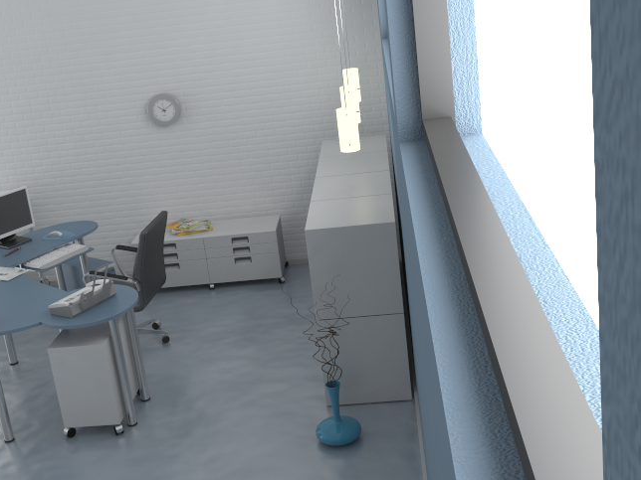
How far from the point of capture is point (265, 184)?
25.1ft

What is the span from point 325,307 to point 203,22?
313 cm

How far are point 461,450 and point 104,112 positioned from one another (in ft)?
22.0

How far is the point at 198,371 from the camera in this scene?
20.0ft

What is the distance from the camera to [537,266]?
193cm

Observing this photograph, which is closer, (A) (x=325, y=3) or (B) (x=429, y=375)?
(B) (x=429, y=375)

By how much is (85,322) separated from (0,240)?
6.67ft

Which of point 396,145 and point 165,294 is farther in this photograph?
point 165,294

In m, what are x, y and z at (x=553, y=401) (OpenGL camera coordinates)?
(0.32, -0.22, -1.23)

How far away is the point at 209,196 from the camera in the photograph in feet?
25.3

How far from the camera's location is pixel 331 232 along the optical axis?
5.08m

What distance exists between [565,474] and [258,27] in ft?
21.4

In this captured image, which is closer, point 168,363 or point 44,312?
point 44,312

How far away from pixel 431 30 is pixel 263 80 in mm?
4518

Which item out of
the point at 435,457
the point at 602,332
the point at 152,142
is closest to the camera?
the point at 602,332

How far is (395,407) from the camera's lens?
5353 mm

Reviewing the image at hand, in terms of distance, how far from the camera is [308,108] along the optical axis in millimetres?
7424

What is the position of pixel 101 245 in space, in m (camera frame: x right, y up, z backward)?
(-1.98, -0.05, -7.93)

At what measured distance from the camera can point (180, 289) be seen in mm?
7597

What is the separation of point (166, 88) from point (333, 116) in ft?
4.72

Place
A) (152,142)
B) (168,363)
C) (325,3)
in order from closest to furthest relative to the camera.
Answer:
(168,363)
(325,3)
(152,142)

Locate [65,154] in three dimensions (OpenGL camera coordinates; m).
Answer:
(-2.23, 0.75, -7.65)

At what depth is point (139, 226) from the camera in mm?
7844
